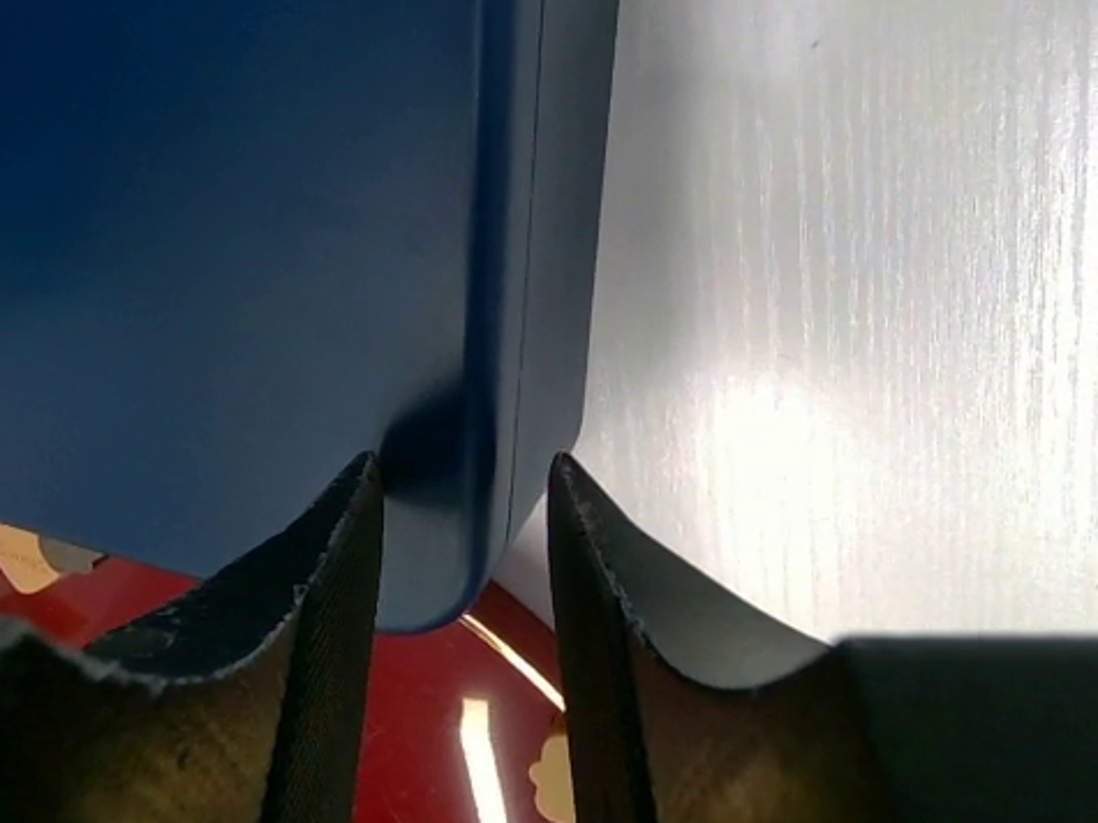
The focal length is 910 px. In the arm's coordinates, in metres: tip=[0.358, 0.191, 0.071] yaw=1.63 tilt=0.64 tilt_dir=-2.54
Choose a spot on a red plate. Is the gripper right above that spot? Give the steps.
Red plate: pixel (435, 743)
Spot straight below the gripper: (465, 478)
Error right in the image: about -0.033 m
Error up in the image: about -0.115 m
Image right, in the arm's axes = (cos(yaw), sin(yaw)) = (cos(1.63), sin(1.63)) = (-0.059, 0.998)
Image up, in the arm's axes = (-sin(yaw), cos(yaw)) = (-0.998, -0.059)
Move = error right * image right + error up * image up = -0.033 * (-0.059, 0.998) + (-0.115) * (-0.998, -0.059) = (0.117, -0.026) m
Goal = tip + move = (0.358, 0.191) + (0.117, -0.026) = (0.475, 0.165) m
Distance to move = sqrt(0.117^2 + (-0.026)^2) = 0.120 m
Lined up (within 0.02 m)? 0.120 >= 0.02, so no
